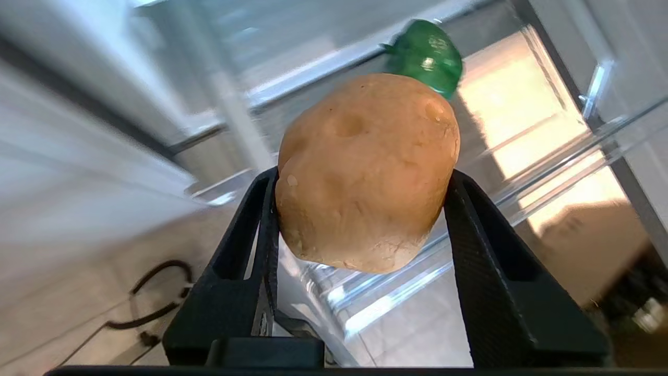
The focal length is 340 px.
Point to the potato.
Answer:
[365,167]

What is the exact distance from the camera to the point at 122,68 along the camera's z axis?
10.97 inches

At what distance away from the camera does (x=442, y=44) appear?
1.202ft

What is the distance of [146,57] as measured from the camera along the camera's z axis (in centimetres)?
28.2

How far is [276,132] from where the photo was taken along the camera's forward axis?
41.6 centimetres

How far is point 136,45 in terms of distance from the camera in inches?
10.41

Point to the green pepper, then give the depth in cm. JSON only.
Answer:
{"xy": [425, 56], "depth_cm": 36.4}

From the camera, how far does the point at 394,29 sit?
46.1cm

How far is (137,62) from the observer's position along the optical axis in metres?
0.280

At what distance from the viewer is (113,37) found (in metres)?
0.247
